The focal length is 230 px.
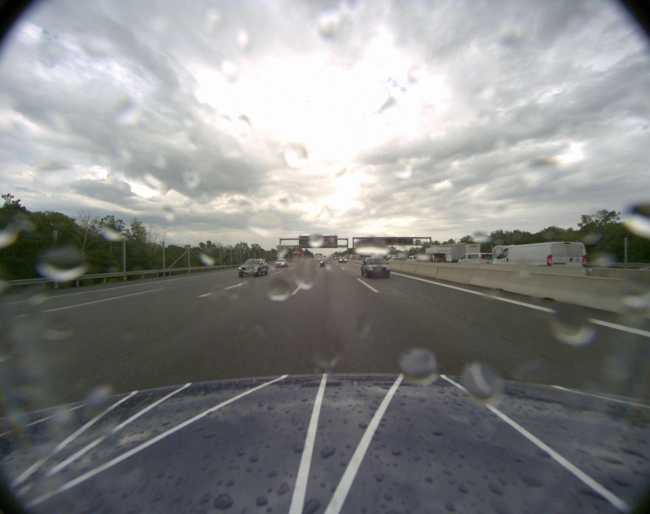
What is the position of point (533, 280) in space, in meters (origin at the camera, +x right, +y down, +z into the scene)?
(7.01, 0.70, 7.73)

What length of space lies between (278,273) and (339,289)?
13.6 meters

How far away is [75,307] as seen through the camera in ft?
28.9

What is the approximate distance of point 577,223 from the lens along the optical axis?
67.1 metres

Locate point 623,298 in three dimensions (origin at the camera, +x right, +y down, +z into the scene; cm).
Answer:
(701, 91, 538)

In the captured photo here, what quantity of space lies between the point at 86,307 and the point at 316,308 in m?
8.86

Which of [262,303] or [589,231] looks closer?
[262,303]

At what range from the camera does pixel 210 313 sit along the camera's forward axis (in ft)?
23.5

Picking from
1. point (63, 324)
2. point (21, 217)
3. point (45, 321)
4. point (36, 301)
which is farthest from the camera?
point (21, 217)

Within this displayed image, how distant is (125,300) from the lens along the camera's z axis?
10.1m

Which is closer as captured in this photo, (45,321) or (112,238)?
(45,321)

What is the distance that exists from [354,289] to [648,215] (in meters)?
80.3

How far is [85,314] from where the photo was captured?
7.43 meters

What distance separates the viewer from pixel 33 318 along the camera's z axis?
7.19 meters

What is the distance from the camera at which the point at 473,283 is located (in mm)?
10630

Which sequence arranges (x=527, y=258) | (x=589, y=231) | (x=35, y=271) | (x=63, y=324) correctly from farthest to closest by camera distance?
(x=589, y=231) > (x=35, y=271) > (x=527, y=258) > (x=63, y=324)

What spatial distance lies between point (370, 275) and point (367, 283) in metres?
4.98

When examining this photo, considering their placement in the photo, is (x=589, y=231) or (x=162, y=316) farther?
(x=589, y=231)

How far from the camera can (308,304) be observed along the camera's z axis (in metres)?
8.06

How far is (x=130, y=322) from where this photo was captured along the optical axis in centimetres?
630

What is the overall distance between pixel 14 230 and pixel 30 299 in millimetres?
39736

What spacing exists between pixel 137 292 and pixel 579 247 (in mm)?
24248

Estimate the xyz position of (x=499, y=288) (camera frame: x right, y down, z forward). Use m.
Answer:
(6.88, 1.15, 9.07)
